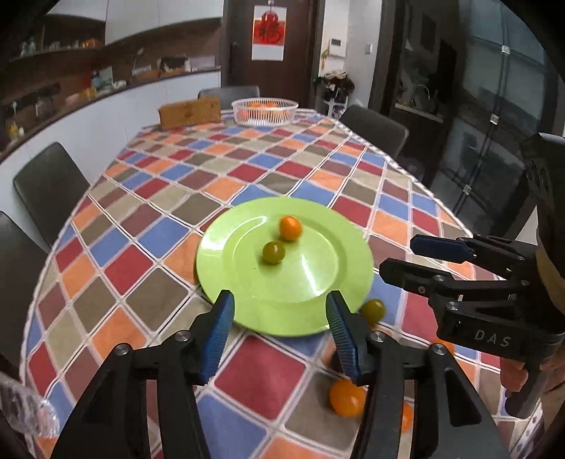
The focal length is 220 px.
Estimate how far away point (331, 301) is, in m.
0.116
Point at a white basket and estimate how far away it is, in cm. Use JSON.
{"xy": [265, 112], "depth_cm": 69.5}
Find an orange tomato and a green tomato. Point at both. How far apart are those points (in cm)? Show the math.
Orange tomato: at (290, 227), depth: about 28.2 cm
Green tomato: at (273, 252), depth: about 25.9 cm
Difference in the image plane: about 3.7 cm
Depth difference = 28.2 - 25.9 = 2.3 cm
Distance = sqrt(difference in the image plane^2 + depth difference^2) = sqrt(3.7^2 + 2.3^2) = 4.4 cm
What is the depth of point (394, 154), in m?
0.578
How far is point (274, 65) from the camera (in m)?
1.711
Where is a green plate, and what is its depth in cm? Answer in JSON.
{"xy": [317, 282], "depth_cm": 25.2}
